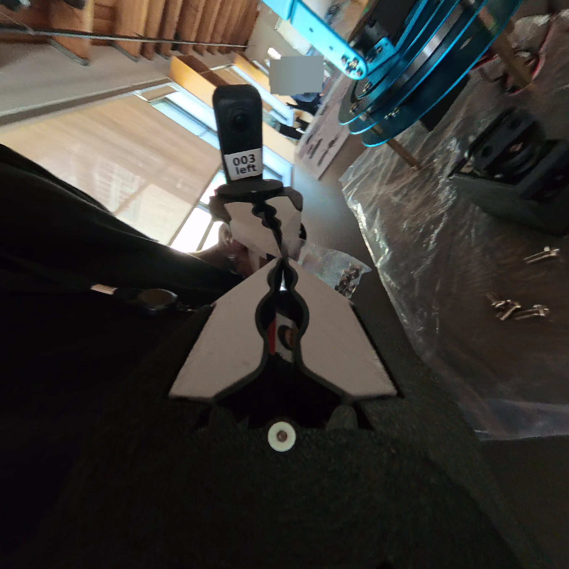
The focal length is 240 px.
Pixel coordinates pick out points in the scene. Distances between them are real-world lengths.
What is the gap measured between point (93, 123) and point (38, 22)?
1.190 meters

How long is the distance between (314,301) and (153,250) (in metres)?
0.261

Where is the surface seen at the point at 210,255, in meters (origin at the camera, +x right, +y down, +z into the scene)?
(-0.102, -0.041, 0.329)

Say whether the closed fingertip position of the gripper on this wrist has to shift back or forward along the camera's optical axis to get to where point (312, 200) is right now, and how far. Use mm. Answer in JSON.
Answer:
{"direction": "forward", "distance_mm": 256}

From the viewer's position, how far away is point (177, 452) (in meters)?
0.049

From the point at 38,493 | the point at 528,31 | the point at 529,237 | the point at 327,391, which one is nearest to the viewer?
the point at 327,391

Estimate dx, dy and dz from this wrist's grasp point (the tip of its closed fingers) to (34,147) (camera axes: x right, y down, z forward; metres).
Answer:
(-1.861, -1.004, 1.623)

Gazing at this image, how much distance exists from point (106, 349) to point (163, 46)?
20.336 feet

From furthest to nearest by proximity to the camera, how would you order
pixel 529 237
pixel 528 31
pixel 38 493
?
1. pixel 528 31
2. pixel 38 493
3. pixel 529 237

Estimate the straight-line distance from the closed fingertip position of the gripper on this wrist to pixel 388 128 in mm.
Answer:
127

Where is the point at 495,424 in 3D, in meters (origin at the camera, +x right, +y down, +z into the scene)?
(0.085, 0.056, 0.096)

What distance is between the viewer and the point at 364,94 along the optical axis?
174mm

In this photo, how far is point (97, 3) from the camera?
112.74 inches

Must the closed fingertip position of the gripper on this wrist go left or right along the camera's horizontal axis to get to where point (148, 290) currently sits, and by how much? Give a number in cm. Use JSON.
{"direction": "left", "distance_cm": 13.2}

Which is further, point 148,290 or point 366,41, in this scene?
point 148,290

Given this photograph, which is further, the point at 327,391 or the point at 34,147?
the point at 34,147

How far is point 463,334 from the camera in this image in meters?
0.120

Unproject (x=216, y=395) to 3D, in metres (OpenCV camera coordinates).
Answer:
(-0.018, 0.030, 0.064)

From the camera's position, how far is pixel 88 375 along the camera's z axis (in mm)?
180

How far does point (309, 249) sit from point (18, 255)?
24.3 cm

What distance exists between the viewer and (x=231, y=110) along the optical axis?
213 millimetres

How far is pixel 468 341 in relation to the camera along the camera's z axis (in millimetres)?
117

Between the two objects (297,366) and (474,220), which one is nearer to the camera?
(297,366)

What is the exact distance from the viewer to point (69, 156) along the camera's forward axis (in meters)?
1.916

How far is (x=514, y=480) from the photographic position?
0.086 metres

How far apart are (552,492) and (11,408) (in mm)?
269

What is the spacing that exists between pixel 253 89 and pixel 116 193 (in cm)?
230.6
